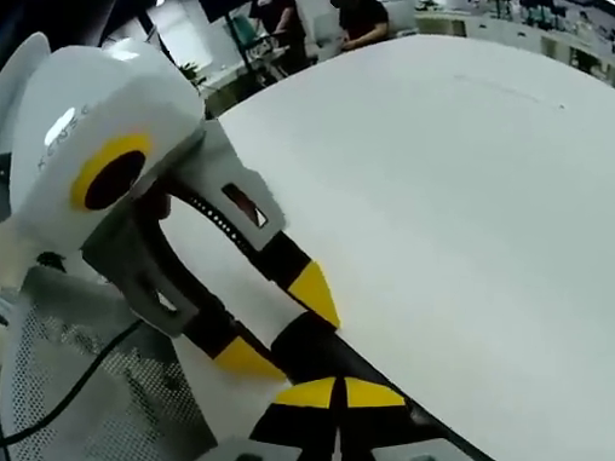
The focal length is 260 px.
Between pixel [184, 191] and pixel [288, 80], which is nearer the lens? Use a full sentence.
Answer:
The nearer to the camera, of pixel [288, 80] and pixel [184, 191], is pixel [184, 191].
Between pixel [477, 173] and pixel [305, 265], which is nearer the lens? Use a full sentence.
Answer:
The nearer to the camera, of pixel [305, 265] and pixel [477, 173], is pixel [305, 265].
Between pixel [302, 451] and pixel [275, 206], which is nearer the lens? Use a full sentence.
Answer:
The nearer to the camera, of pixel [275, 206] and pixel [302, 451], is pixel [302, 451].
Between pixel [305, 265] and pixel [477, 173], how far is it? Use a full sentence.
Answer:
Going straight from pixel [477, 173] to pixel [305, 265] covers 18.2cm.
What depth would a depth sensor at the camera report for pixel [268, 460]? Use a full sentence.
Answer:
From the viewpoint of this photo, pixel [268, 460] is 4.3cm away.
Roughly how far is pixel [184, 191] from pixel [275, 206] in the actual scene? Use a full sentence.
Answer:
The distance of pixel [184, 191] from pixel [275, 206] is about 4.5cm.
